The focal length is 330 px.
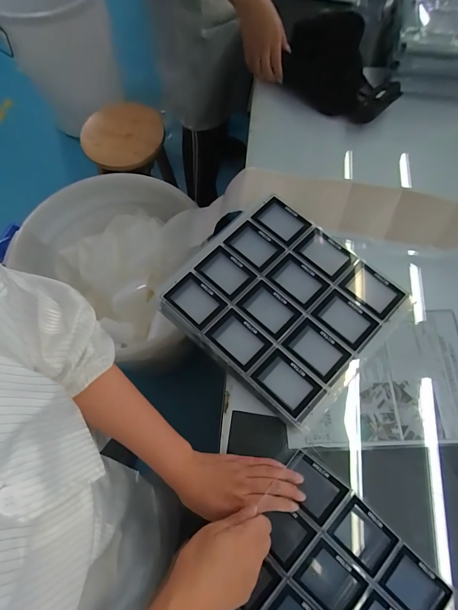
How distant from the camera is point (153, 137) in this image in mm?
1143

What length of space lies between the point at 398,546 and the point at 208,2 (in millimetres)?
1141

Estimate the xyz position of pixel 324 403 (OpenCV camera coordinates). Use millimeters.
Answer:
(135, 144, 464)

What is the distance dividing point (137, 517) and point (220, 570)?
7.81 inches

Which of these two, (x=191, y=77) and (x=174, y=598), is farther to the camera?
(x=191, y=77)

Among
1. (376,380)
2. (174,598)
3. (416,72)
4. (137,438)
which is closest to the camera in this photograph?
(174,598)

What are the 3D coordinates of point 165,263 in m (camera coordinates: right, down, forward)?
(-0.182, -0.108, 0.935)

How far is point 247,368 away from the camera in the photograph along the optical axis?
0.476m

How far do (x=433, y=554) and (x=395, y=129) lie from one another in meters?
0.891

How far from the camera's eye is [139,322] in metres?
0.979

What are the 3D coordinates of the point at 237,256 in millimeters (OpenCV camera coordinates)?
(13, -74, 552)

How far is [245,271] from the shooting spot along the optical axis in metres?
0.546

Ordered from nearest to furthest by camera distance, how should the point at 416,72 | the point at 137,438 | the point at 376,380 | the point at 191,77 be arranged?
the point at 137,438
the point at 376,380
the point at 416,72
the point at 191,77

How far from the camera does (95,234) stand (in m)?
1.029

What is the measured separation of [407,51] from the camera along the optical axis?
0.708 m

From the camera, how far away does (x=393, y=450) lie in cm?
48.5

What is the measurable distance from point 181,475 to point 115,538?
0.106 metres

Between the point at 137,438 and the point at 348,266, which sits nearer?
the point at 137,438

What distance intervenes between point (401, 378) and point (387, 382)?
2.5 cm

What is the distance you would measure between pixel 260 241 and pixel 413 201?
0.253 metres

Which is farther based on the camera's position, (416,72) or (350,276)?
(416,72)

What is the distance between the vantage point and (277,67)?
75.5 centimetres

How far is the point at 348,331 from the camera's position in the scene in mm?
502
